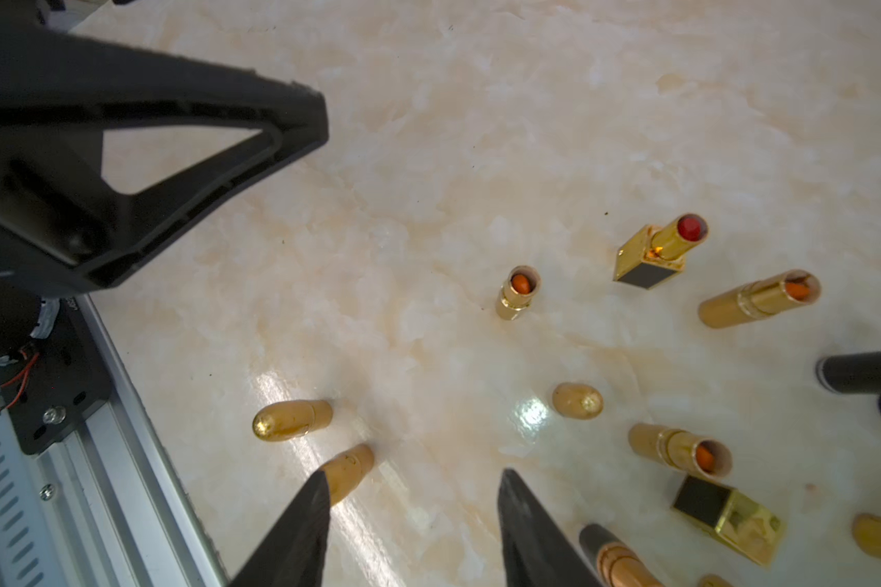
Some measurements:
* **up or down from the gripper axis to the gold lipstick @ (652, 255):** up
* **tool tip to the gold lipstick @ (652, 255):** 18.3 cm
